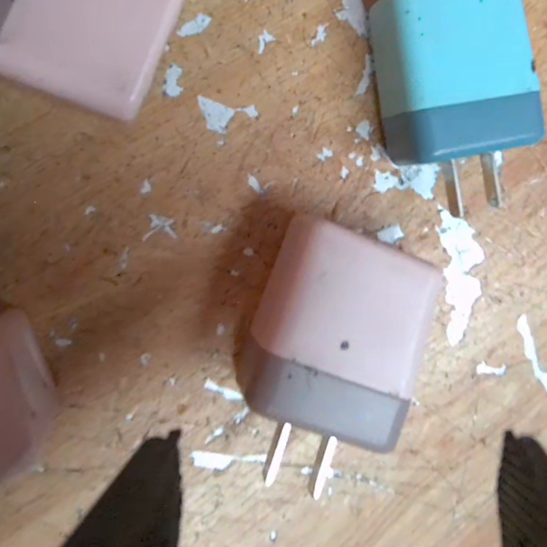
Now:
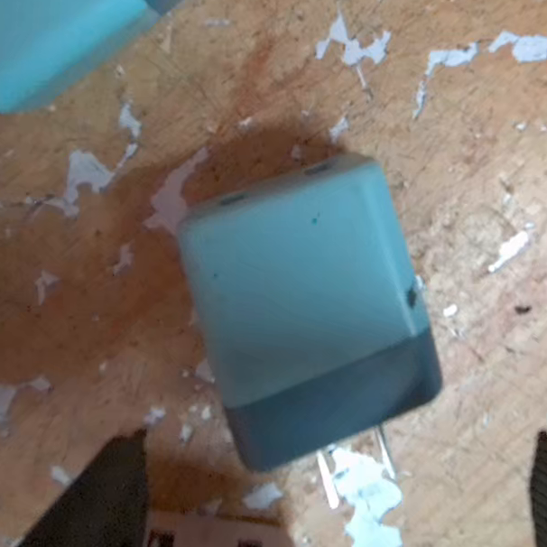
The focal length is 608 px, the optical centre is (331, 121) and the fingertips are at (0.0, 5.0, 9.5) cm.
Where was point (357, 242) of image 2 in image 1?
[506, 20]
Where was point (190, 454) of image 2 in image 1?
[344, 190]
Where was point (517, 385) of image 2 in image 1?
out of view
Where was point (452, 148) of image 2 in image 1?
[537, 14]
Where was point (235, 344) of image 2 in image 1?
[426, 66]
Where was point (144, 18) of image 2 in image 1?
out of view
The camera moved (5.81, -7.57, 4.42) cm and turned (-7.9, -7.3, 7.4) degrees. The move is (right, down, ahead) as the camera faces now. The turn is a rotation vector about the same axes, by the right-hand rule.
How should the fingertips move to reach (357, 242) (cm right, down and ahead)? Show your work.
Match in image 1: (506, 20)
Lens distortion: small
With the camera's turn undone = (506, 20) rotated by (7.9, 7.3, -7.4) degrees = (580, -105)
Shift in y = -105 - 242 = -347 px
Pixels from centre = -105 - 121 = -226 px
Depth = (focal length * move down - pixels from centre * move ahead) / shift = (608 * (-7.57) - (-226) * 4.42) / (-347) = (-4602.56 - (-998.92)) / (-347) = -3603.64 / (-347) = 10.4 cm
Right of the camera ~ 0.4 cm
Down from the camera ~ 1.9 cm
Offset = (right, down, depth) - fingertips = (0.4, 1.9, 10.4) - (0.0, 5.0, 9.5) = (0.4, -3.1, 0.9) cm
Between the fingers? no
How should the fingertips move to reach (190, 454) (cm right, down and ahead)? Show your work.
Match in image 1: (344, 190)
Lens distortion: small
With the camera's turn undone = (344, 190) rotated by (7.9, 7.3, -7.4) degrees = (425, 99)
Shift in y = 99 - 454 = -355 px
Pixels from centre = 99 - 121 = -22 px
Depth = (focal length * move down - pixels from centre * move ahead) / shift = (608 * (-7.57) - (-22) * 4.42) / (-355) = (-4602.56 - (-97.24)) / (-355) = -4505.32 / (-355) = 12.7 cm
Right of the camera ~ -3.0 cm
Down from the camera ~ 6.5 cm
Offset = (right, down, depth) - fingertips = (-3.0, 6.5, 12.7) - (0.0, 5.0, 9.5) = (-3.0, 1.5, 3.2) cm
Between the fingers? no
